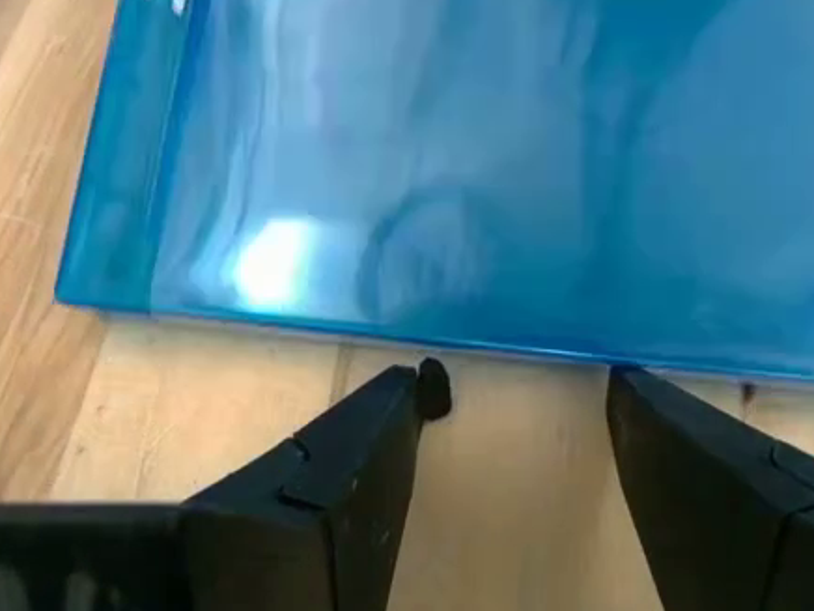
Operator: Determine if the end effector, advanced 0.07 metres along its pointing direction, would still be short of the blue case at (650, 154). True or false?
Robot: False
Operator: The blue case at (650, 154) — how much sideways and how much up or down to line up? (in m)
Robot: 0.029 metres to the right and 0.039 metres up, then it's aligned.
